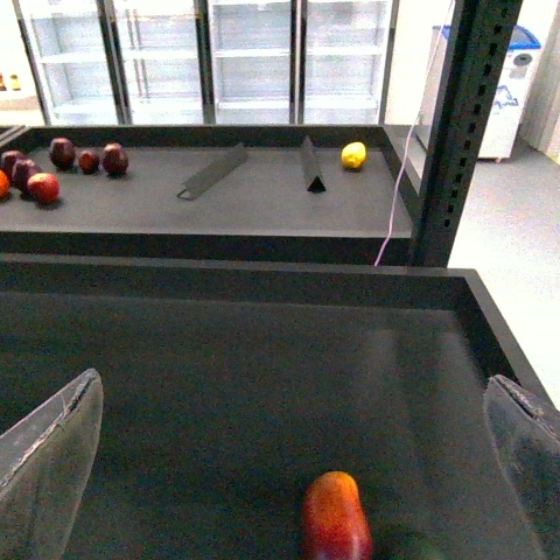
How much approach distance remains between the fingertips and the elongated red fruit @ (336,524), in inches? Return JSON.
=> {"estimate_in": 7.6}
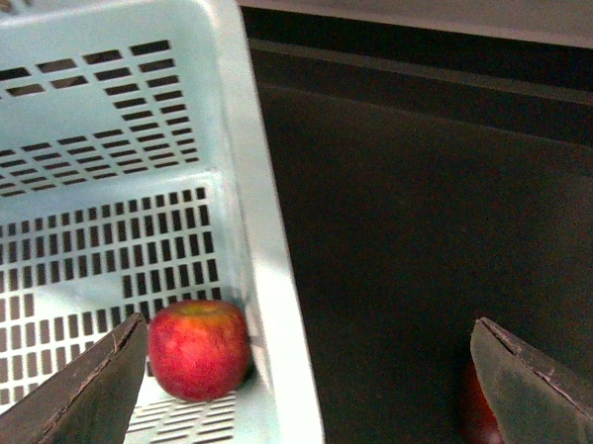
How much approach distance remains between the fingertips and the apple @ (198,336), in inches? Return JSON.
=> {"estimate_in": 5.1}
